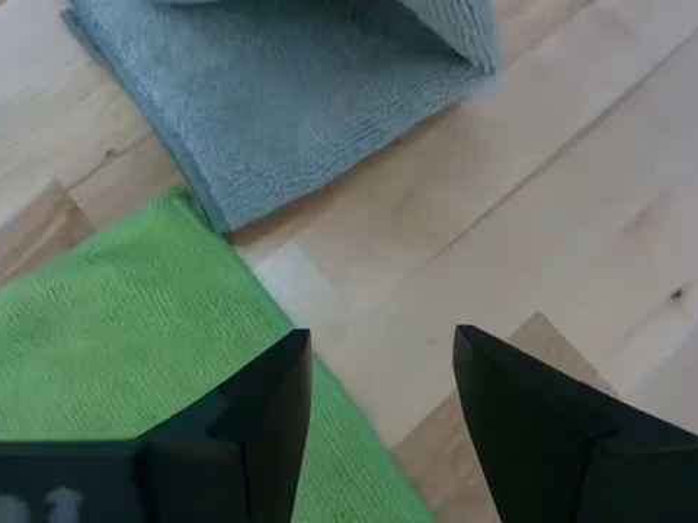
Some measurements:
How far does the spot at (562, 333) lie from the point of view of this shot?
189 millimetres
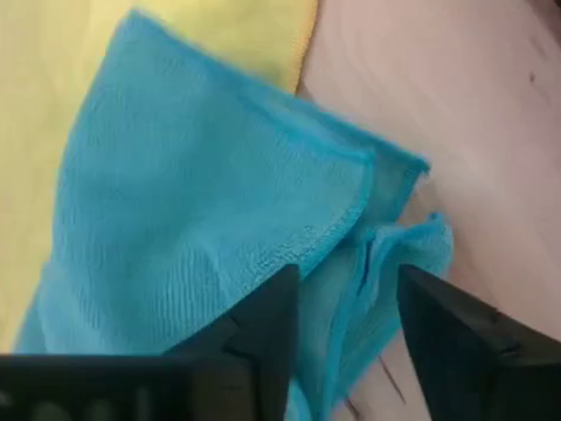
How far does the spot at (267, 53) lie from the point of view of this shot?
175 millimetres
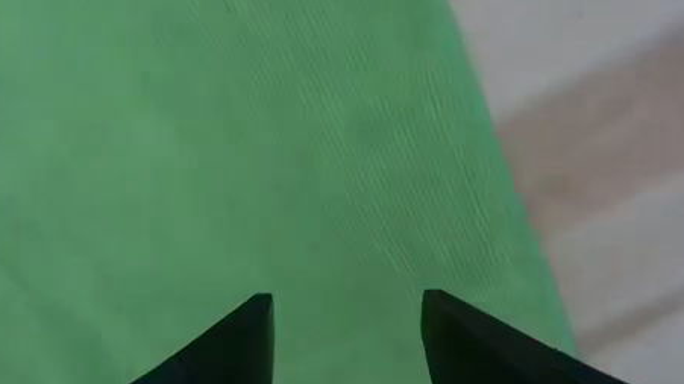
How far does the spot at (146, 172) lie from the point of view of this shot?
175 millimetres
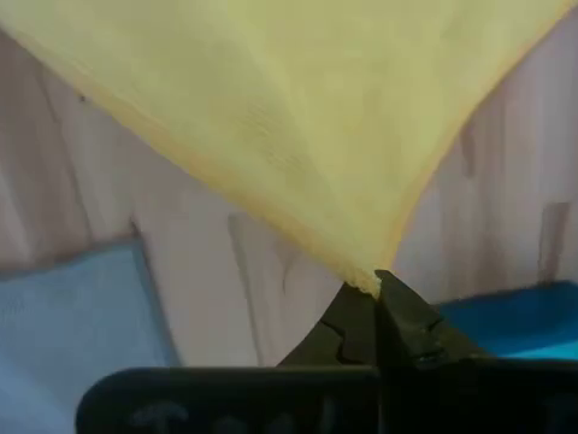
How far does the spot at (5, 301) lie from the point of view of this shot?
232 millimetres
